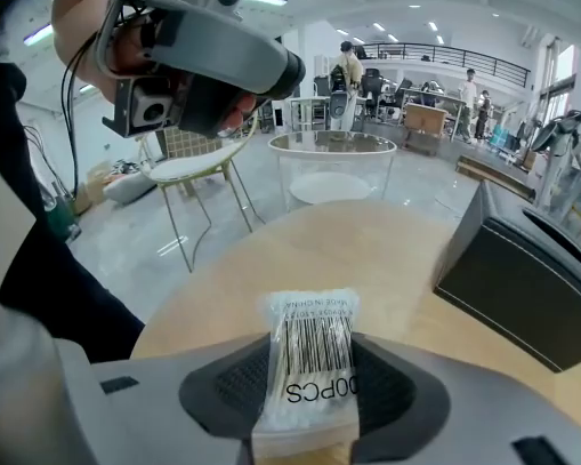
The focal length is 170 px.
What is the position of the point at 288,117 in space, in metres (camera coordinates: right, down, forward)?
(-0.119, -2.752, 3.772)

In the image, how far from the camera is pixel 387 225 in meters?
0.227

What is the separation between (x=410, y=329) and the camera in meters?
0.114

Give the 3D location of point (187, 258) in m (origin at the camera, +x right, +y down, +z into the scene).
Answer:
(-0.579, 0.138, 0.910)

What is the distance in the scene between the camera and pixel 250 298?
0.539 feet

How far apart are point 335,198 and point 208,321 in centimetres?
69.3

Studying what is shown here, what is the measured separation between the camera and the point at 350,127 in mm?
2620

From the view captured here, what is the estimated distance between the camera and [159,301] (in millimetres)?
712

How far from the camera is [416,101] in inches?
90.76

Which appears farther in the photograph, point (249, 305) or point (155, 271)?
point (155, 271)

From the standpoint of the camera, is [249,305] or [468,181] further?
[468,181]

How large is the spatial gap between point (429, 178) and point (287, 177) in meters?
1.661

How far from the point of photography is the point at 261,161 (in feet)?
7.031

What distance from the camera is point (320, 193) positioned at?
2.462 ft

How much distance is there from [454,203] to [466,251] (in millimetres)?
1578

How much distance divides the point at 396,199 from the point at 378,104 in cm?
309.9

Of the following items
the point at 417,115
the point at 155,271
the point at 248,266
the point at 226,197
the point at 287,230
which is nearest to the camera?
the point at 248,266

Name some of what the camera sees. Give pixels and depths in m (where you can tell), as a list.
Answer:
- desk (327, 241): 0.216 m
- barcoded packet (314, 335)
